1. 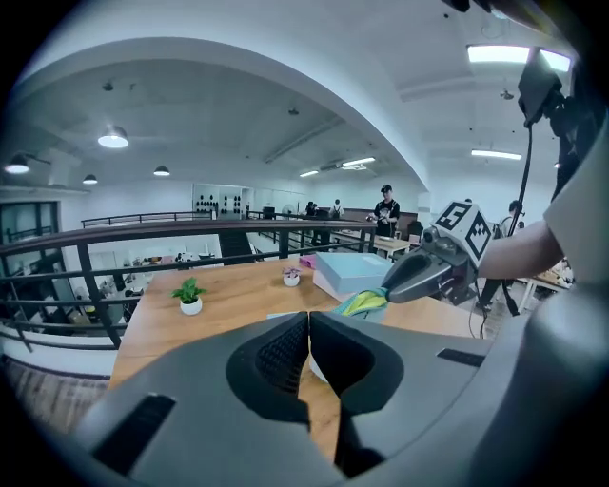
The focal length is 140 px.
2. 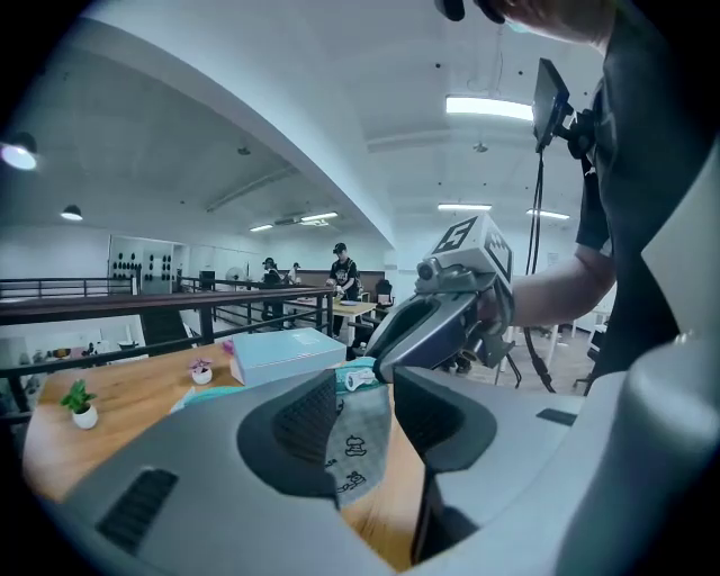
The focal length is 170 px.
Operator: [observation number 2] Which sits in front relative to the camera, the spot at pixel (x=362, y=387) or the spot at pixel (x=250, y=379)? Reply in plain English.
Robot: It looks like the spot at pixel (x=362, y=387) is nearer.
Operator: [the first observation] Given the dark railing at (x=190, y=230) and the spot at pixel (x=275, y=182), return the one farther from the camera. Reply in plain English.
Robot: The spot at pixel (x=275, y=182) is further away.
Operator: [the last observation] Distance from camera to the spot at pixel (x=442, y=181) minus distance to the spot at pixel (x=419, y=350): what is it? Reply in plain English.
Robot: The spot at pixel (x=442, y=181) is farther by 316 centimeters.
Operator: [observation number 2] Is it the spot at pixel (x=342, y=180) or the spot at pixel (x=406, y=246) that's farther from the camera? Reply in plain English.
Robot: Farther: the spot at pixel (x=406, y=246)
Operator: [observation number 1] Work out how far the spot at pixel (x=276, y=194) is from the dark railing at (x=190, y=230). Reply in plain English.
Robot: roughly 604 centimeters
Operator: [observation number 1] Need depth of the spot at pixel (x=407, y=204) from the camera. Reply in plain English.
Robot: That's 415 centimeters.
